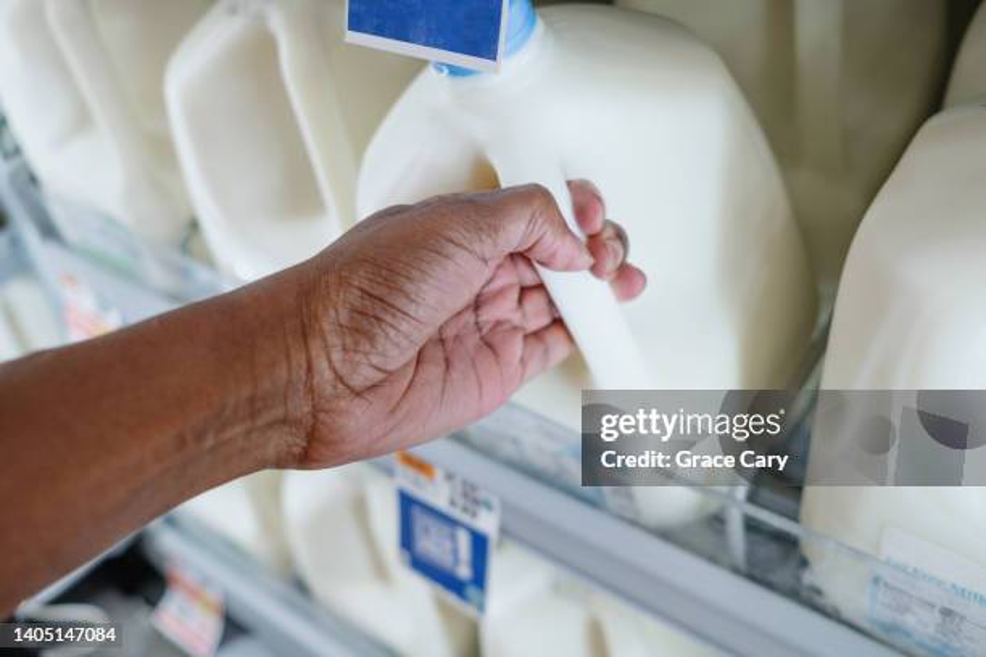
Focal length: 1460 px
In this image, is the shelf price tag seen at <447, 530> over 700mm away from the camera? No.
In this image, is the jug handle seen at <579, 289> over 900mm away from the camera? No.
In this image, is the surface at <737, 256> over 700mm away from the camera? No.
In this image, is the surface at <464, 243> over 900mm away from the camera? No.
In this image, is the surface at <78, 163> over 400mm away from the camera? Yes.
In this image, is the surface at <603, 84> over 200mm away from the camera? Yes.
